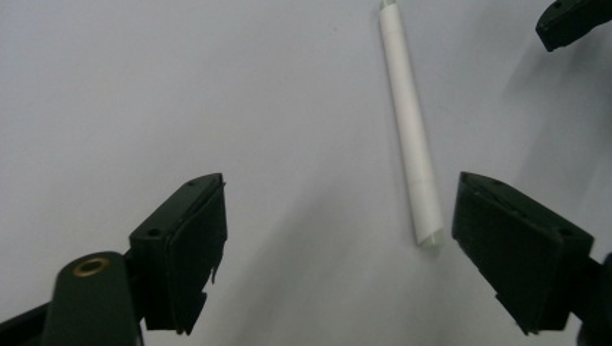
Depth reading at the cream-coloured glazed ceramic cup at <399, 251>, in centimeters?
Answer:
I don't see any cream-coloured glazed ceramic cup in this image.
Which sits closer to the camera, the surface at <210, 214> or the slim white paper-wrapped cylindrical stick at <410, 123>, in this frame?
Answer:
Out of the surface at <210, 214> and the slim white paper-wrapped cylindrical stick at <410, 123>, closest to the camera is the surface at <210, 214>.
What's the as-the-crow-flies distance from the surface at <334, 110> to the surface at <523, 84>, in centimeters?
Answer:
A straight line from the surface at <334, 110> to the surface at <523, 84> would be 11 centimeters long.
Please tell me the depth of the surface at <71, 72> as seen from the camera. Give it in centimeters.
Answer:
Measured from the camera, the surface at <71, 72> is 19 centimeters away.
